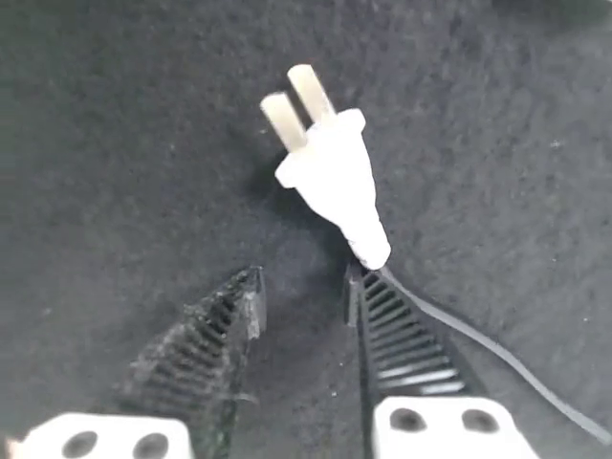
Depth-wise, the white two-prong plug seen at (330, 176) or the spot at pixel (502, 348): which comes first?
The white two-prong plug seen at (330, 176).
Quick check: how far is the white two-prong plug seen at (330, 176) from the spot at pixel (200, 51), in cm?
4.0 centimetres.
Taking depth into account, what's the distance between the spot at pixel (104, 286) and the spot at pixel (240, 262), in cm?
3.5 centimetres.
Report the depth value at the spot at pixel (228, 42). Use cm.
9.8 centimetres.
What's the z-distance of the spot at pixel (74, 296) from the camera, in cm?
11.3 centimetres.
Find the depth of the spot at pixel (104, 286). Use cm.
11.3 centimetres.
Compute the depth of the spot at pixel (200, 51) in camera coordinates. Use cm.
9.7 centimetres.
